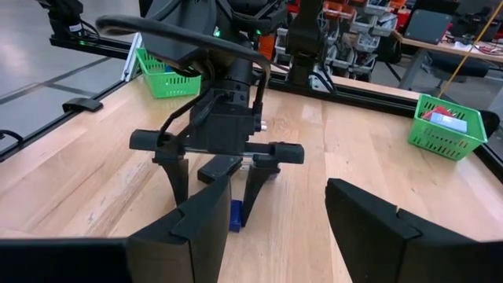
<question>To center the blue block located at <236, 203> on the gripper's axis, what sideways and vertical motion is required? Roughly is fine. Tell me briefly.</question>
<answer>Move the gripper 1in left and 4in down.</answer>
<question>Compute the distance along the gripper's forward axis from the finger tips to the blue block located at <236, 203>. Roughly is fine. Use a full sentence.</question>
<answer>Projected onto the approach axis, the distance from the fingertips to the blue block located at <236, 203> comes to 6in.</answer>
